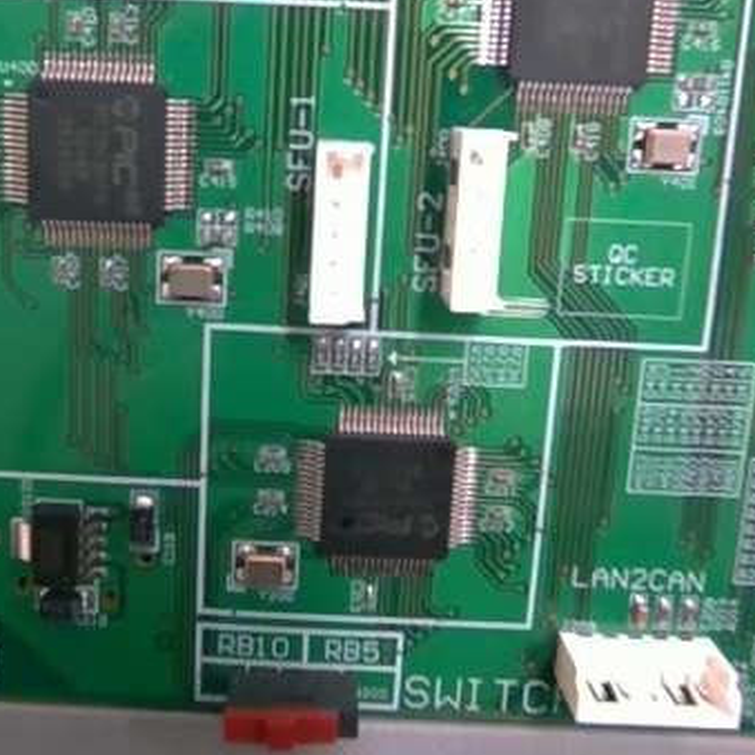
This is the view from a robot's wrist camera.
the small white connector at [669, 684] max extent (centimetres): 1.3
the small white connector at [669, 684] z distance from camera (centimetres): 6.7
